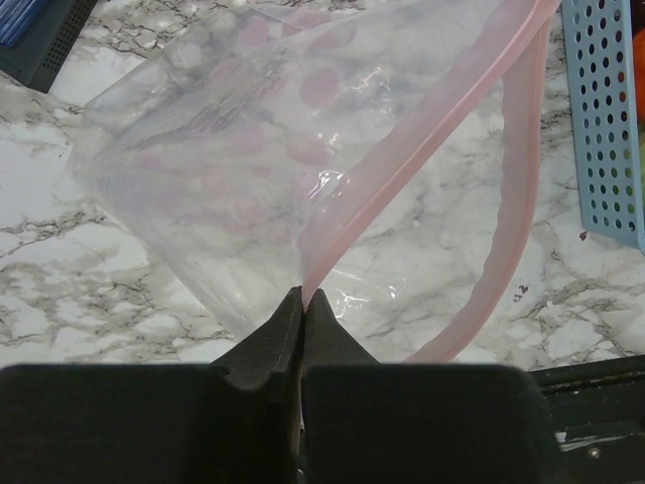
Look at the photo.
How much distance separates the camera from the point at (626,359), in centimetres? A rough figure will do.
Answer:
42 centimetres
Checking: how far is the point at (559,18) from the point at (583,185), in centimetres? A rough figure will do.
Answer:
15 centimetres
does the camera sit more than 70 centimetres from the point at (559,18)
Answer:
No
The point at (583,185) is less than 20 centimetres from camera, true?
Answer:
No
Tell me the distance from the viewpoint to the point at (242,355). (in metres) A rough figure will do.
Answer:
0.08 metres
